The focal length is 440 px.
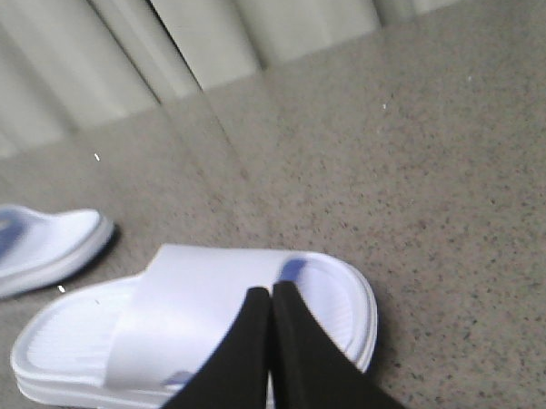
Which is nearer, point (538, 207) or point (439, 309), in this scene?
point (439, 309)

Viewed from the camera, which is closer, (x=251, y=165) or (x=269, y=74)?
(x=251, y=165)

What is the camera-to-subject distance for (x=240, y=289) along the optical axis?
23.2 cm

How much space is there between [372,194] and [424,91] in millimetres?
136

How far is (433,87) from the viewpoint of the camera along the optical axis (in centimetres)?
39.4

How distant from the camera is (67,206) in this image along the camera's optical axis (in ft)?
1.697

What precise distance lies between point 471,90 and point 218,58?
362 mm

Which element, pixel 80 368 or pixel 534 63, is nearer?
pixel 80 368

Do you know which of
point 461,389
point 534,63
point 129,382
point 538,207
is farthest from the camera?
point 534,63

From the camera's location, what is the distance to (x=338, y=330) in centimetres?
22.1

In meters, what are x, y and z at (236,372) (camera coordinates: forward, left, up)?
(0.075, 0.006, -0.028)

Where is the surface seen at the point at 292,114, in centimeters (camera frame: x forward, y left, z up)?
(46.7, -2.0, 9.5)

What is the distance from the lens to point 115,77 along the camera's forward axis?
2.167 feet

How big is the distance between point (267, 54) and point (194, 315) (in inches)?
18.55

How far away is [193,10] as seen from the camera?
58.0cm

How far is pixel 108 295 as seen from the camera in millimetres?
318

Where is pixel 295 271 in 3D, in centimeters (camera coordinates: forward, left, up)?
(25.6, -1.3, -3.9)

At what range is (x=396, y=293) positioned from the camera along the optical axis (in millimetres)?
249

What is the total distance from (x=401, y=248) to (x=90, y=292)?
0.721ft

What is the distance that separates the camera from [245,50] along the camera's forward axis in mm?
607

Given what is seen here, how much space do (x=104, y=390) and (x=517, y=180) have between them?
27.0cm

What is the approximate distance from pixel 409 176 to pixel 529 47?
0.586 feet

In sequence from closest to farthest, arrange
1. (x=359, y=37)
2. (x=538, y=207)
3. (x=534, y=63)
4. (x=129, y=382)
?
(x=129, y=382), (x=538, y=207), (x=534, y=63), (x=359, y=37)
